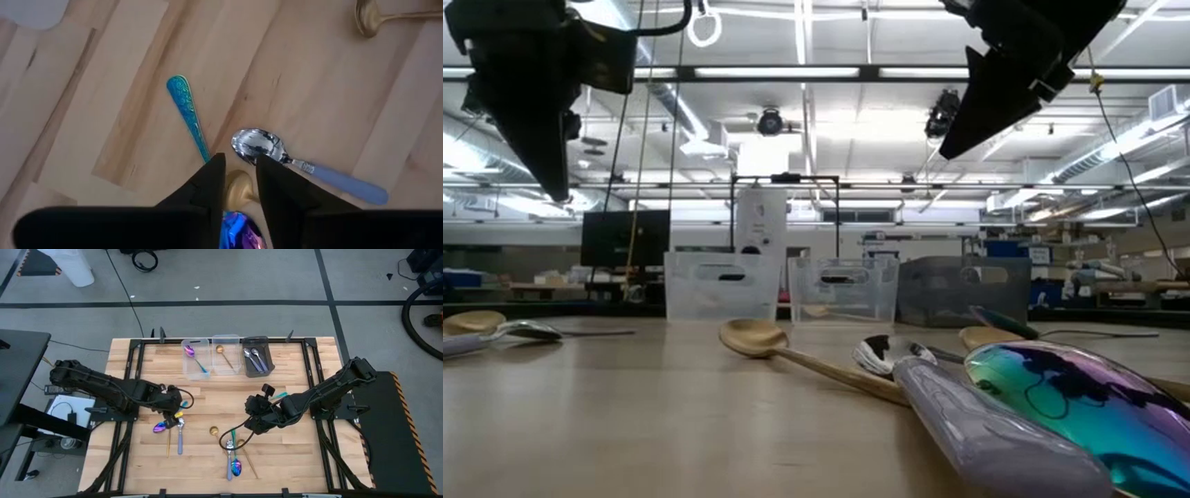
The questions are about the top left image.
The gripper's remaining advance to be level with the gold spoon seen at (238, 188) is 0.079 metres.
